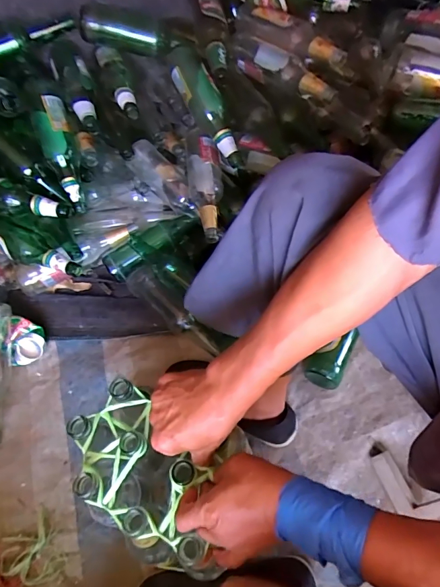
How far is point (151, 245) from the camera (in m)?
0.794
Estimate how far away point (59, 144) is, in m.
0.711
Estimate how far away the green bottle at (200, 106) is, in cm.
75.5
